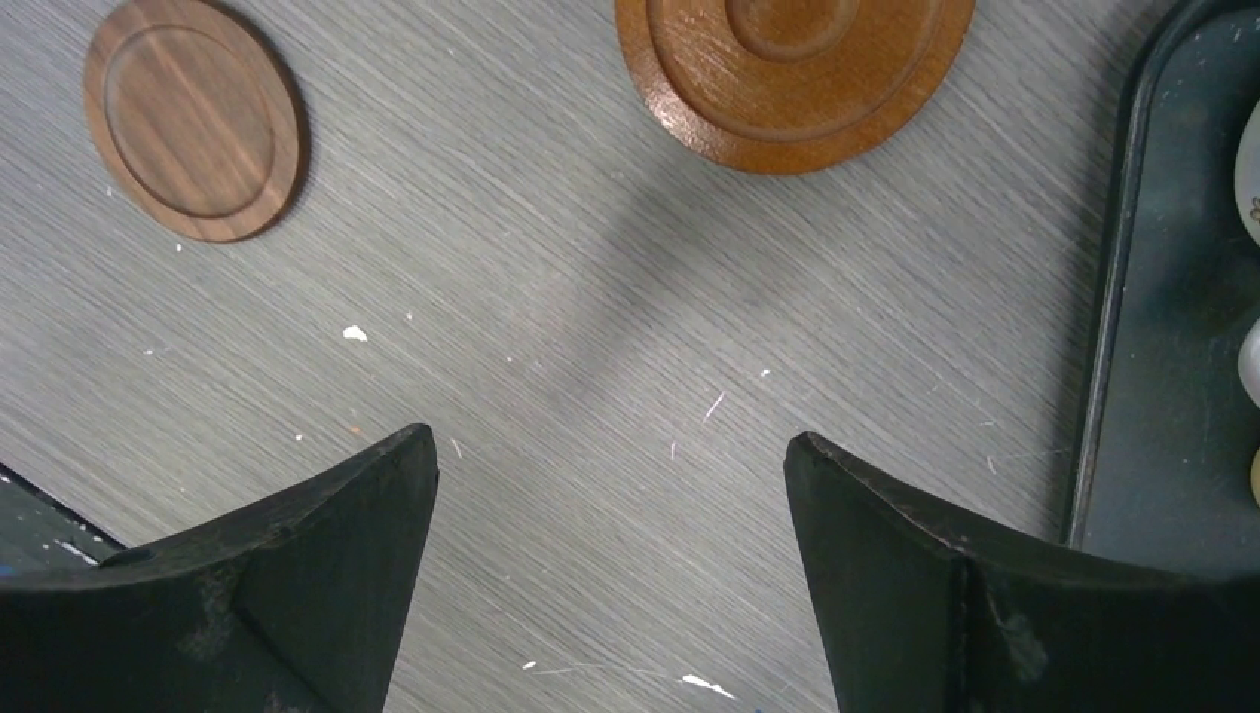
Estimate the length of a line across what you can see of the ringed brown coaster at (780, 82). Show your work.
Real size ≈ 9.5 cm
Edges: (636, 86), (936, 86)
Size in the image = 936 - 636 = 300 px
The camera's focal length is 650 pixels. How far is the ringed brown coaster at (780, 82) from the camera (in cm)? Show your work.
Depth = focal length · real size / size in the image = 650 · 9.5 / 300 = 20.6 cm
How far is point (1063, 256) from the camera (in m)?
0.221
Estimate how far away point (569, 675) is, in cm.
32.2
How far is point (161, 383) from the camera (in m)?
0.296
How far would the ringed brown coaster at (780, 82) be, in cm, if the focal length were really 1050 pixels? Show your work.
Depth = focal length · real size / size in the image = 1050 · 9.5 / 300 = 33.2 cm
